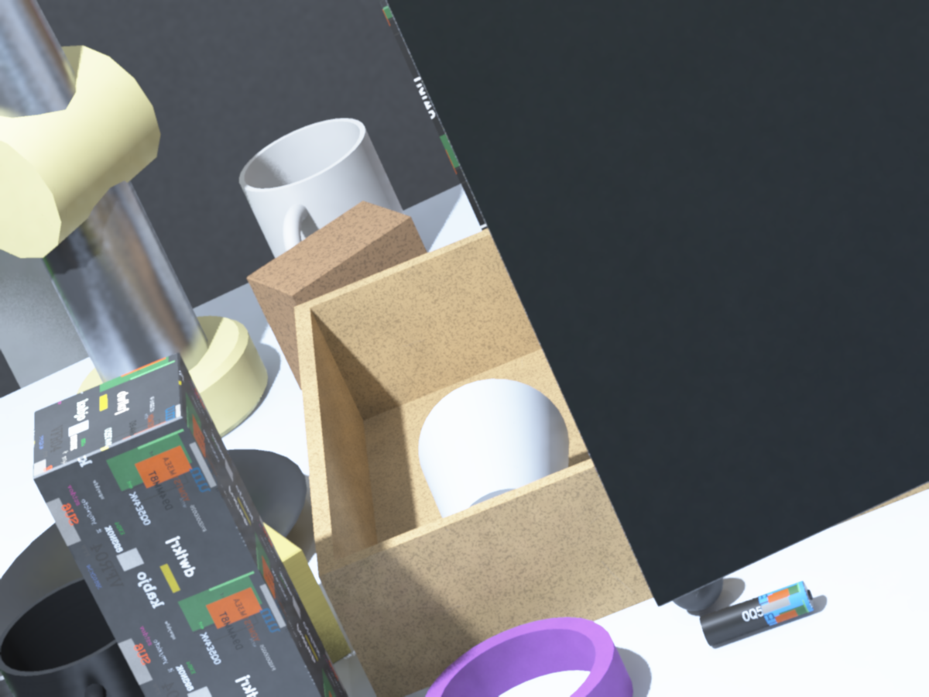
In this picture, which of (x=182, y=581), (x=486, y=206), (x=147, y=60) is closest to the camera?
(x=486, y=206)

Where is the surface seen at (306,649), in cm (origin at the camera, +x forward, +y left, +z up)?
(186.7, 7.1, -13.5)

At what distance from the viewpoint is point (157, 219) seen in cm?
444.2

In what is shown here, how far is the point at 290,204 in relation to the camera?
2311 millimetres

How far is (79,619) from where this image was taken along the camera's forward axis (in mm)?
1979

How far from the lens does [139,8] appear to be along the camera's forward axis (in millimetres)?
5044

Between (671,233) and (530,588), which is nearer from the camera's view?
(671,233)

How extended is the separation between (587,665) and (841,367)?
33.9 centimetres

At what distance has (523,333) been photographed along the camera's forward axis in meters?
2.194

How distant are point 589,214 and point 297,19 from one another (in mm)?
3266

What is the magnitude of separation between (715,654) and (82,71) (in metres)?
0.554

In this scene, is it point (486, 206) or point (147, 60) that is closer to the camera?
point (486, 206)

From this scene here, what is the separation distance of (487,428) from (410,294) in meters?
0.209

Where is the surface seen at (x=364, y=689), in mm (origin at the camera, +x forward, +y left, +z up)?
(1966, 47, -161)

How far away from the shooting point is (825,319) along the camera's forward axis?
1591 mm

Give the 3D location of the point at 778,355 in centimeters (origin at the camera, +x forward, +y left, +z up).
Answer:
(159.3, -12.0, -0.3)

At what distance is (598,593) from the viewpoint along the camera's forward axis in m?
1.930

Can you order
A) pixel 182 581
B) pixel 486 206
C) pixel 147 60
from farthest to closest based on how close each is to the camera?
pixel 147 60 → pixel 182 581 → pixel 486 206

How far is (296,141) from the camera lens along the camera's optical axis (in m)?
2.372

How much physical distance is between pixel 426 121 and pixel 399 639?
247.6 cm

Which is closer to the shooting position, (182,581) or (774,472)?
(774,472)

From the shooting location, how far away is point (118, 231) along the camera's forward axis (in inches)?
87.87

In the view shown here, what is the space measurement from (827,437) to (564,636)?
314 mm
